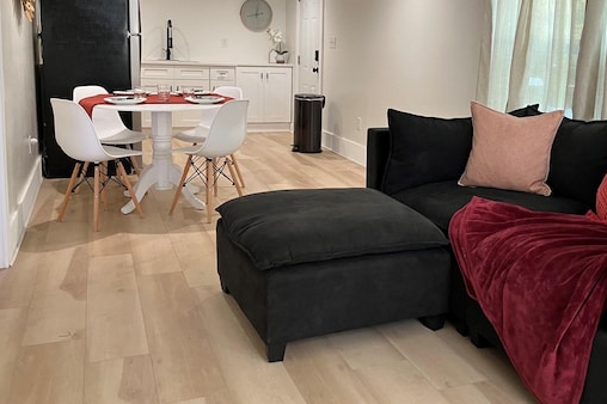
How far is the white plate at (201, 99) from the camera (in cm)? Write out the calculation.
Edge pixels: (185, 99), (224, 99)
True span: about 28.0 cm
Span in pixels = 224 - 185 = 39 px
Focal length: about 600 px
Depth = focal length * true span / span in pixels = 600 * 28.0 / 39 = 430.8 cm
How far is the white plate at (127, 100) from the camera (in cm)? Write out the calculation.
Edge pixels: (103, 99), (146, 99)
True span: about 28.8 cm
Span in pixels = 146 - 103 = 43 px
Depth = focal length * true span / span in pixels = 600 * 28.8 / 43 = 401.9 cm
